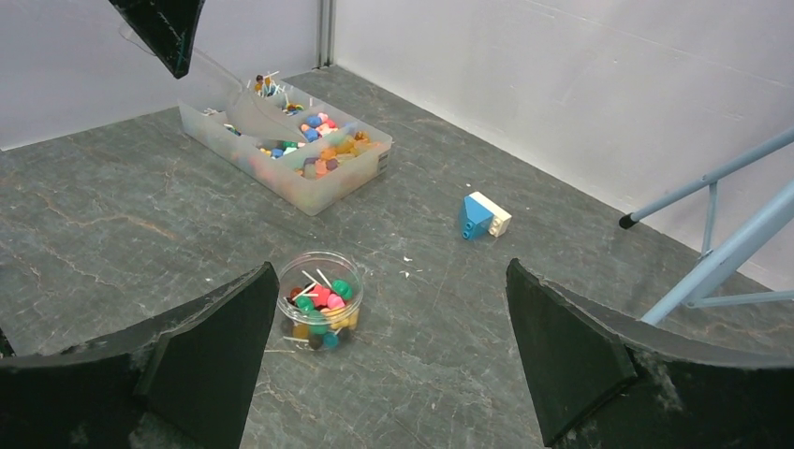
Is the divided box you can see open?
Yes, it's open.
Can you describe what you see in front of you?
I see a grey, marbled surface with pale walls behind it. A clear round container of colourful small pieces stands between my dark gripper fingers, and a translucent divided box with more pieces is farther back with its lid raised. There are also a couple of toy blocks in blue and white, and light blue metal bars on the right.
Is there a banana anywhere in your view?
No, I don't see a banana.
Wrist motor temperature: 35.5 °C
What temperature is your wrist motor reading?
My wrist motor is reading 35.5 °C.
Looking at the image, does the jar at (320, 299) sit to the right of the end effector?
no
Moving forward 10 inches along where it's aimed, does the hand stay short of the jar at (320, 299)?
no
